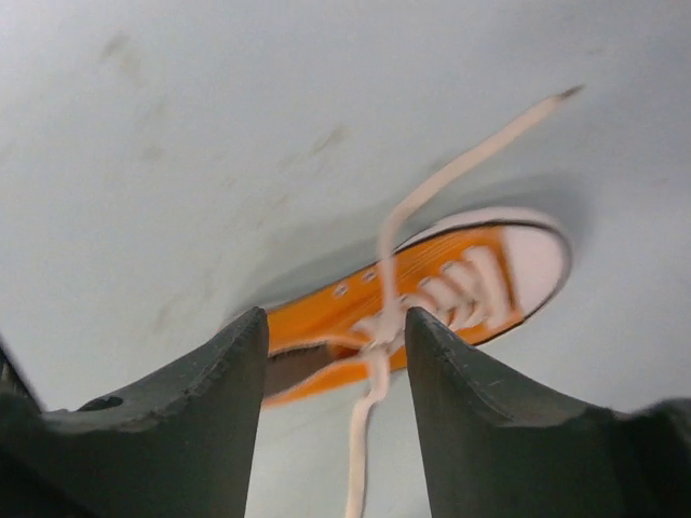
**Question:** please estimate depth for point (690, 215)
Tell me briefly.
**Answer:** Point (690, 215) lies at roughly 34.3 cm from the camera.

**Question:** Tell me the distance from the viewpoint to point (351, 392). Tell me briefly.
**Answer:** The camera is separated from point (351, 392) by 33.8 cm.

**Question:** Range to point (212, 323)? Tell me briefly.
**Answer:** Along the camera's viewing axis, point (212, 323) is 32.3 cm out.

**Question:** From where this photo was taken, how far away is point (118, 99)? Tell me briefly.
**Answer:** Point (118, 99) lies at roughly 29.8 cm from the camera.

